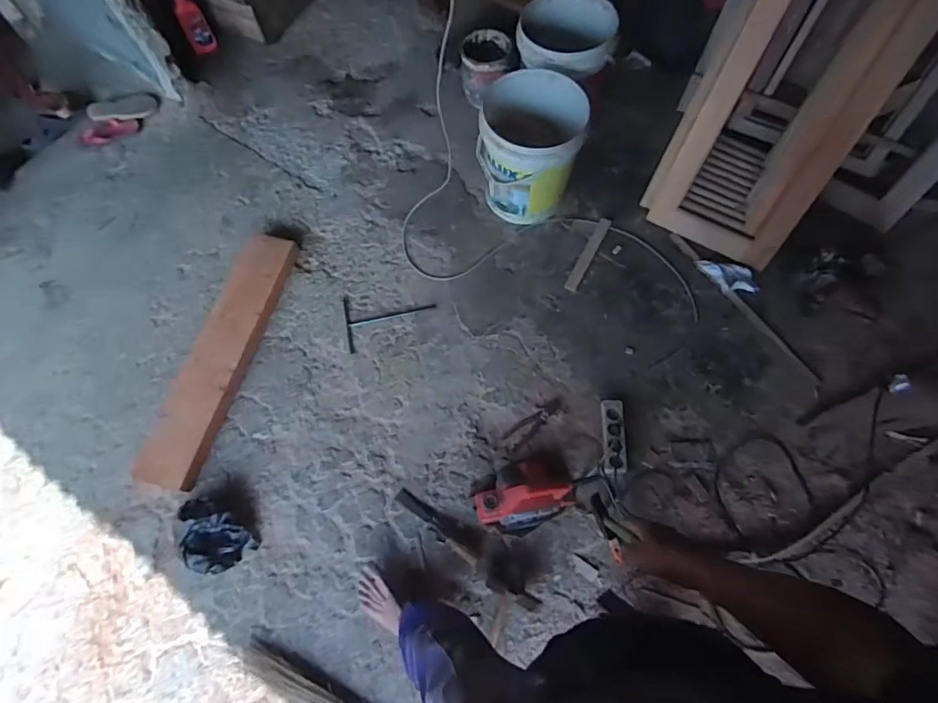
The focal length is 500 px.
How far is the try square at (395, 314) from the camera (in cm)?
161.3
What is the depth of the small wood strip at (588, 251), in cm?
164.1
